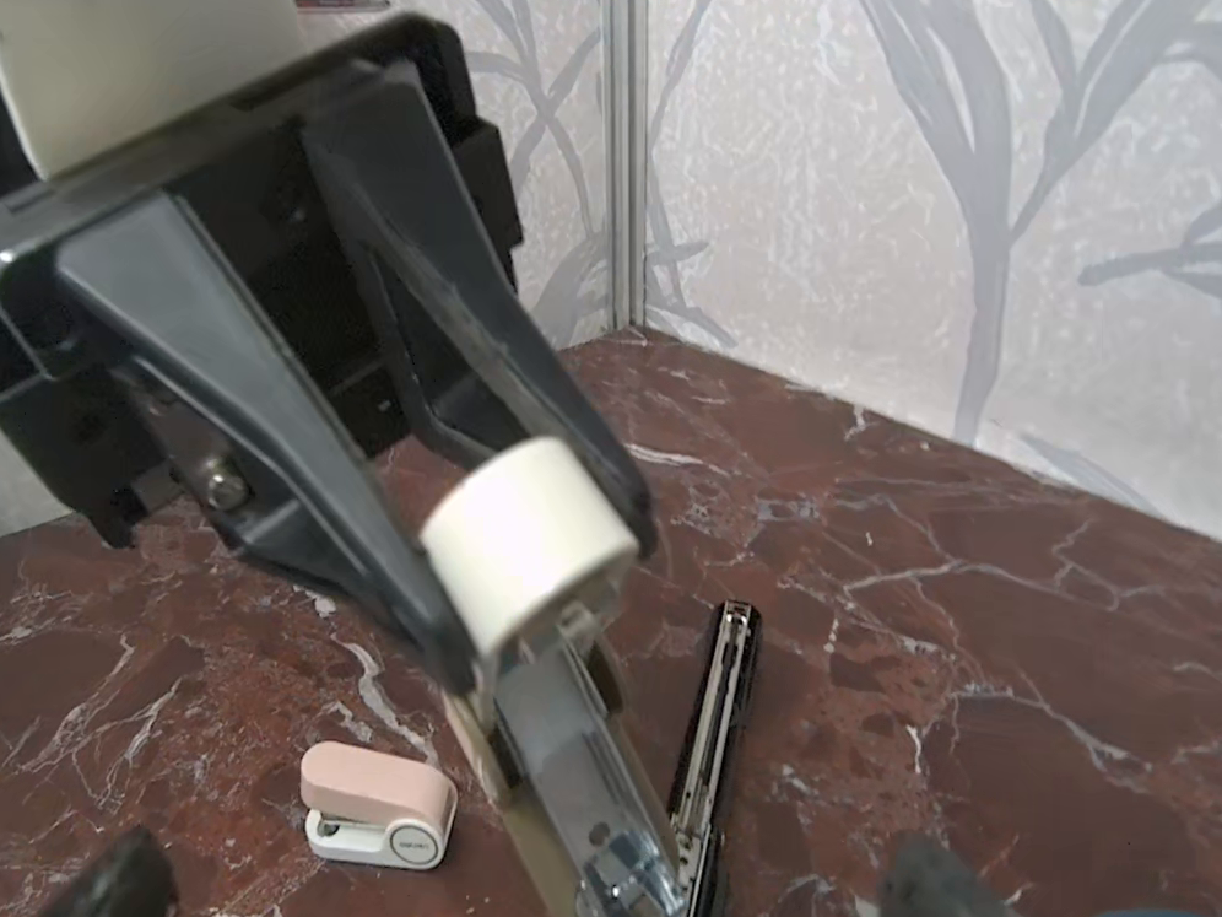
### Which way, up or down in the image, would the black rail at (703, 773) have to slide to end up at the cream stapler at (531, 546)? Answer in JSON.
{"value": "up"}

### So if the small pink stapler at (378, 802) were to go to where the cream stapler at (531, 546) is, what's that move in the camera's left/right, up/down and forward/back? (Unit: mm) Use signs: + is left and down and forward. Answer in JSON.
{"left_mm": -57, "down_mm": -143, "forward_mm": -253}

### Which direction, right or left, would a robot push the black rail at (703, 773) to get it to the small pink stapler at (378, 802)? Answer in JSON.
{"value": "left"}

